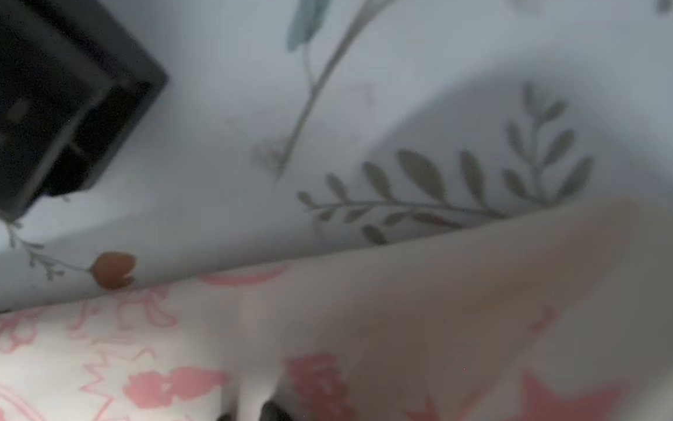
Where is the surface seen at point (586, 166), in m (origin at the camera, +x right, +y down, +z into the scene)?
(0.042, -0.007, 0.079)

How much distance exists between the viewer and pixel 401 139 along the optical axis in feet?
0.248

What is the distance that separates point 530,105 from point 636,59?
0.016 m

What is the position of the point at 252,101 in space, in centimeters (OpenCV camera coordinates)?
(-1.6, -1.9, 7.2)

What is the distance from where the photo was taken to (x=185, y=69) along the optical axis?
69 mm

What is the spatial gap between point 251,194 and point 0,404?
88 mm

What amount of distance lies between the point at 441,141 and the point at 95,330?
84mm

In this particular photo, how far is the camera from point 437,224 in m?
0.081

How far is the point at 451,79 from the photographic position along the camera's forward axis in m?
0.073

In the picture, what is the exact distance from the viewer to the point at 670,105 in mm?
77

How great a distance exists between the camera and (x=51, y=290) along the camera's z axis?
0.081 meters

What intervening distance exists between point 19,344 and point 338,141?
8.8cm

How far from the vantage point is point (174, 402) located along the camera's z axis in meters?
0.092

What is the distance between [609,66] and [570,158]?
0.015 m

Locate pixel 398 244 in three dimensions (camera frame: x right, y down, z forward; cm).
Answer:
(1.1, 0.6, 7.9)

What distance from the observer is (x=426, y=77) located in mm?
73

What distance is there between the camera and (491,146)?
0.077 meters

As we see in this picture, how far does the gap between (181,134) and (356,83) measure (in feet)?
0.112
